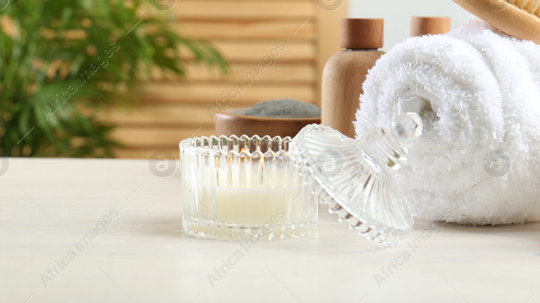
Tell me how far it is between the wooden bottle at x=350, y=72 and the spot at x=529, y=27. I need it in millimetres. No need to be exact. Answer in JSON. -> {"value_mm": 148}
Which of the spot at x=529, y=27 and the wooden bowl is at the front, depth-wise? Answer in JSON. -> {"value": "spot at x=529, y=27"}
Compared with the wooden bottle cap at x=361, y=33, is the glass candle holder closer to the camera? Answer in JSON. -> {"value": true}
